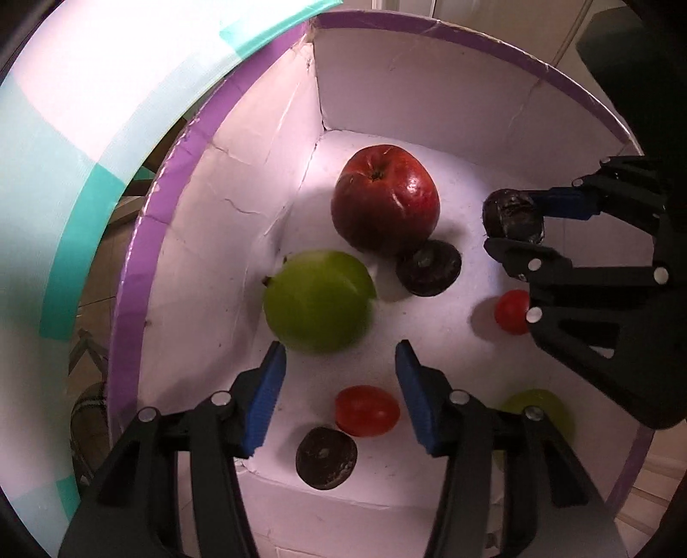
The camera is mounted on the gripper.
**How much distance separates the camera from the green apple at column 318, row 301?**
~0.12 m

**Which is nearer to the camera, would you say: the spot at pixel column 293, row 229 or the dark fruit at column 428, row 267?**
the dark fruit at column 428, row 267

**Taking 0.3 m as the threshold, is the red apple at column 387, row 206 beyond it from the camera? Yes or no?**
no

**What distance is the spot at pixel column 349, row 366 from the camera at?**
~0.17 m

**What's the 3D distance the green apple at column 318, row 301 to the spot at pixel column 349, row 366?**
~0.07 m

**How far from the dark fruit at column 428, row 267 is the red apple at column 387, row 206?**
~0.05 m

